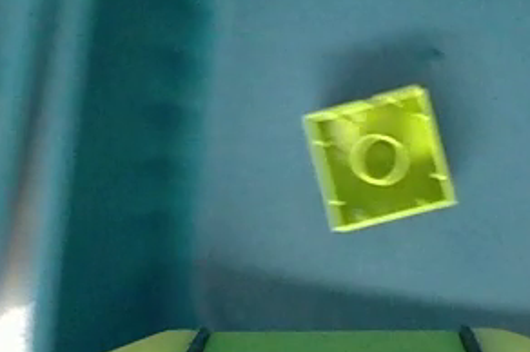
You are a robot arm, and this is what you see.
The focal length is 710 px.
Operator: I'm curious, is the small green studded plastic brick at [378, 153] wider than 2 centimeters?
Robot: yep
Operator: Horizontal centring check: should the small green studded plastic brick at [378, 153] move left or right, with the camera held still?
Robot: left
